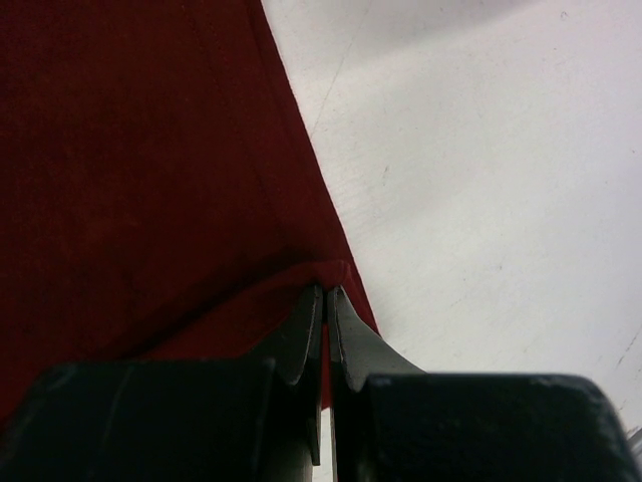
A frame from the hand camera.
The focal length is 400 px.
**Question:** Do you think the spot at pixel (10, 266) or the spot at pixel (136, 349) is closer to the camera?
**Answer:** The spot at pixel (10, 266)

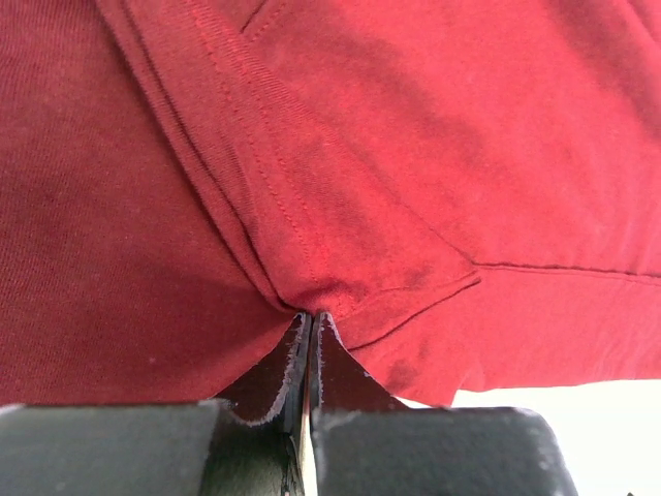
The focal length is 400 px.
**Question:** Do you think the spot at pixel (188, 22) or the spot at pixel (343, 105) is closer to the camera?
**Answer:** The spot at pixel (188, 22)

